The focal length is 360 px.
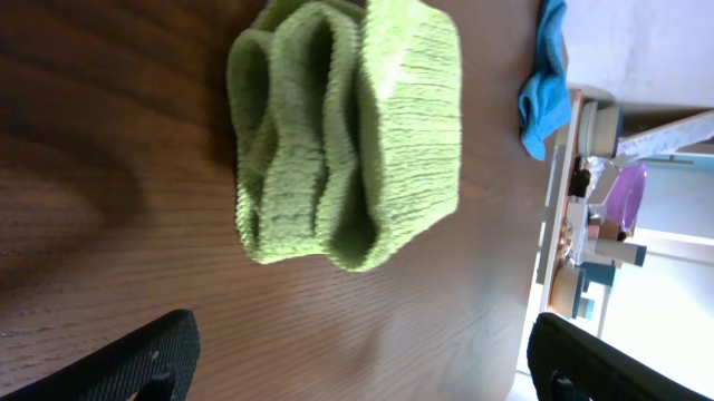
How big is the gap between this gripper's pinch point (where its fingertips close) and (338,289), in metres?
0.12

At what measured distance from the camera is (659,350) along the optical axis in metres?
2.65

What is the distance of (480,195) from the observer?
420 millimetres

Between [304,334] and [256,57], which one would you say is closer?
[256,57]

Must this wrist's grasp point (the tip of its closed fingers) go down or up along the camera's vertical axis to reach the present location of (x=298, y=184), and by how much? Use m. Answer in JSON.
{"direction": "up", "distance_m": 0.039}

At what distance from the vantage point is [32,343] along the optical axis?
9.9 cm

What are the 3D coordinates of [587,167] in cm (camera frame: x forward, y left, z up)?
(118.4, -74.8, 11.0)

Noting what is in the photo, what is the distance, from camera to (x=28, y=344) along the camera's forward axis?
0.10 metres

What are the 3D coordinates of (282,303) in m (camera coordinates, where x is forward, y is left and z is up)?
(0.178, 0.038, -0.050)

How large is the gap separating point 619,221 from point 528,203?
115.8cm

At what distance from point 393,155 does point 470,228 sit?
28.2cm

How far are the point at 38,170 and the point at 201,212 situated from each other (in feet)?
0.16

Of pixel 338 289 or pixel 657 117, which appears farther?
pixel 657 117

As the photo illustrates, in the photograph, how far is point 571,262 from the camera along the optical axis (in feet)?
3.99

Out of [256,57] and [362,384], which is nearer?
[256,57]

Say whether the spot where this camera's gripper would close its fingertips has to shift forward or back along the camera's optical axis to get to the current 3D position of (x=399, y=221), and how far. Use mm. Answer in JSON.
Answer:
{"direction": "forward", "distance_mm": 55}

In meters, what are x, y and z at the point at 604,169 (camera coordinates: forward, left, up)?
(1.151, -0.782, 0.100)

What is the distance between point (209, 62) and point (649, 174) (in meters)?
3.04

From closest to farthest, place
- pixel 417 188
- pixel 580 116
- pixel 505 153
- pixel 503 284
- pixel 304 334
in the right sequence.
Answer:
pixel 417 188, pixel 304 334, pixel 505 153, pixel 503 284, pixel 580 116

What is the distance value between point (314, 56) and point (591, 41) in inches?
35.59

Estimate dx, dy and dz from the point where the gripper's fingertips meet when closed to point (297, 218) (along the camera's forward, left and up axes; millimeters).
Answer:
(25, 20, 28)

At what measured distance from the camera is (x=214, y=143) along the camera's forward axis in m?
0.14

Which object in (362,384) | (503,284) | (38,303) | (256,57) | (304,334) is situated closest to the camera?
(38,303)

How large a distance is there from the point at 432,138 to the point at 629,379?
0.14 m

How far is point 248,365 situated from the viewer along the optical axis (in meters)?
0.17

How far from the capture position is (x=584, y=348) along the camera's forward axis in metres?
0.07

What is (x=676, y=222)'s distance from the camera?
241.5 cm
